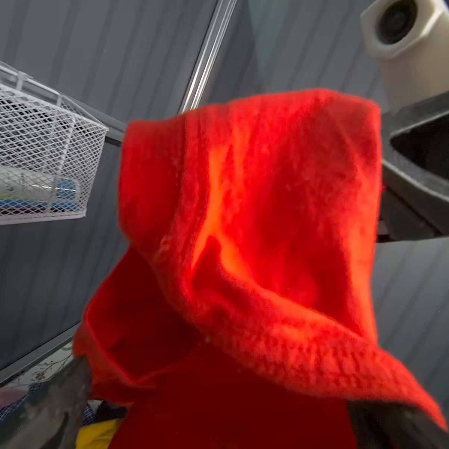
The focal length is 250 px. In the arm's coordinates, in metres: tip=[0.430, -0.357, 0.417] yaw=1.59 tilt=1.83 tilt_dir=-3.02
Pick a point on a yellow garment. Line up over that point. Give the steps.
Yellow garment: pixel (101, 429)
Going straight down, the gripper lands at: (212, 369)
Error right in the image ≈ -0.049 m
Error up in the image ≈ 0.184 m (as if seen from straight overhead; perspective puts the point's pixel below the landing spot)
Image right, in the arm's axes = (cos(yaw), sin(yaw)) = (cos(1.59), sin(1.59)) = (-0.019, 1.000)
Image up, in the arm's axes = (-sin(yaw), cos(yaw)) = (-1.000, -0.019)
Move = error right × image right + error up × image up = -0.049 × (-0.019, 1.000) + 0.184 × (-1.000, -0.019) = (-0.183, -0.052) m
Goal = tip + move = (0.430, -0.357) + (-0.183, -0.052) = (0.247, -0.409) m
Length of the move = √((-0.183)² + (-0.052)²) = 0.190 m
Lined up to begin with (within 0.02 m)? 0.190 ≥ 0.02, so no
